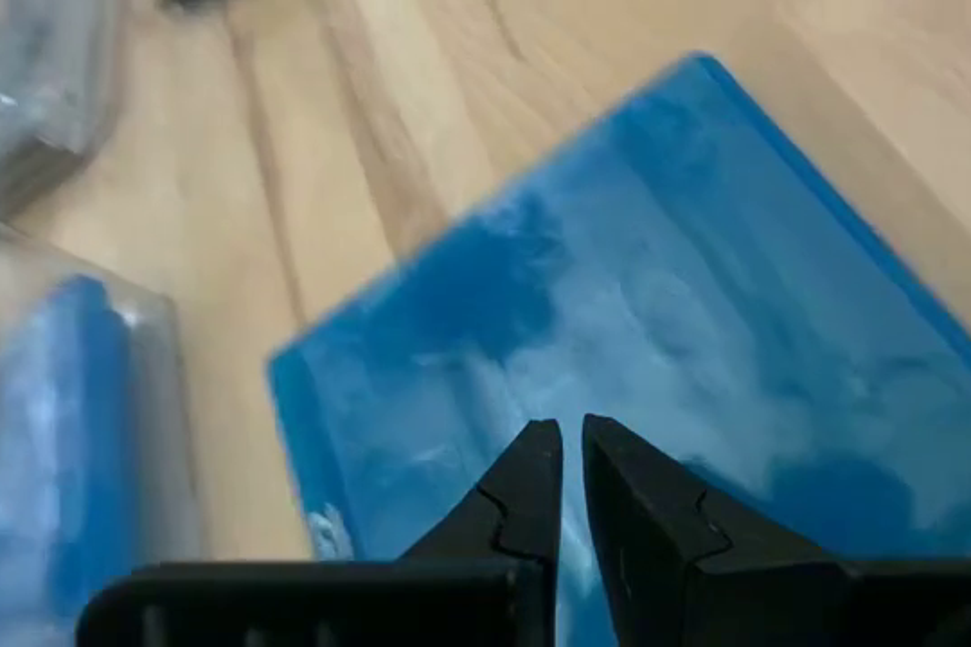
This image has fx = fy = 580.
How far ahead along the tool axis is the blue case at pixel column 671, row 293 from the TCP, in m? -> 0.046 m
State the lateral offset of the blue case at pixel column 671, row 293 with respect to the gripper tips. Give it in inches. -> right: 1.2 in
